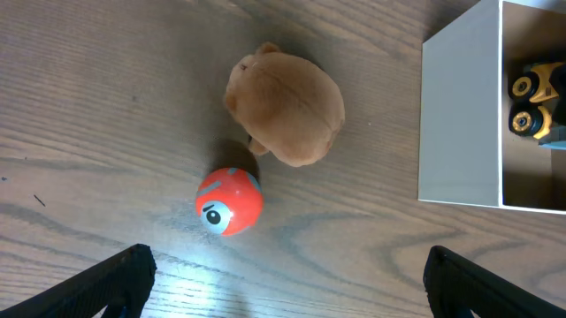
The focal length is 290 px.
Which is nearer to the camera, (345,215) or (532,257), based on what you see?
(345,215)

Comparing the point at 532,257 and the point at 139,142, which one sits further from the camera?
the point at 532,257

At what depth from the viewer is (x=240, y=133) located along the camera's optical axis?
0.29 meters

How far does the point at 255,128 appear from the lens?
23.5 centimetres

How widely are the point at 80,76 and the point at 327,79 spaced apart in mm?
233

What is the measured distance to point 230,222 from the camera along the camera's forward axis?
23.0 centimetres

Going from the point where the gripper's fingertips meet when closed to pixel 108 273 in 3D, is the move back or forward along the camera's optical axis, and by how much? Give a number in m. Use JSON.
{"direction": "back", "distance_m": 0.022}

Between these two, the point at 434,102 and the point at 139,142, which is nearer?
the point at 139,142

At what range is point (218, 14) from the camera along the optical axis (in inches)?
11.77

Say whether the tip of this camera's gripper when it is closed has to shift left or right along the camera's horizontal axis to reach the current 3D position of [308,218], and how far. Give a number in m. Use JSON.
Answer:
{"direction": "right", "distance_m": 0.025}

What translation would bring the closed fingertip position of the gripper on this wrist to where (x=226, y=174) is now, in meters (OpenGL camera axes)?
(-0.048, 0.021, -0.147)

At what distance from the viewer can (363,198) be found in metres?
0.31

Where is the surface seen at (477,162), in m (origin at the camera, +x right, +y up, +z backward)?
(0.164, -0.002, -0.243)

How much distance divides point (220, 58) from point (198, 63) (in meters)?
0.02

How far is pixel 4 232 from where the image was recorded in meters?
0.25

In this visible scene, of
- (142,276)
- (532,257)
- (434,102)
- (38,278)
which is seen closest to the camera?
(142,276)

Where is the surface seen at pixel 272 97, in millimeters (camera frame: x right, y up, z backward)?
(-10, 48, -223)

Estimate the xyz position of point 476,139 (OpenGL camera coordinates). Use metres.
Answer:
(0.165, 0.018, -0.246)

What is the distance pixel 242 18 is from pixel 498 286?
1.023ft

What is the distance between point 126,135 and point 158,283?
144 millimetres

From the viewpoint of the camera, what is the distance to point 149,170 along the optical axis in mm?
274

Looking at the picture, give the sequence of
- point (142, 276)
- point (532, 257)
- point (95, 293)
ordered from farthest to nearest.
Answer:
point (532, 257) → point (142, 276) → point (95, 293)

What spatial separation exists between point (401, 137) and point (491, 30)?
0.13 meters

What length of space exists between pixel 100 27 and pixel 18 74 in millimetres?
84

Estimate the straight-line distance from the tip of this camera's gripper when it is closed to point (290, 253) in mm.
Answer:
206

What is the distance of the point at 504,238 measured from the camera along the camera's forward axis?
0.34m

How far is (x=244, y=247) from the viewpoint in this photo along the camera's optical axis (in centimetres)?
28.5
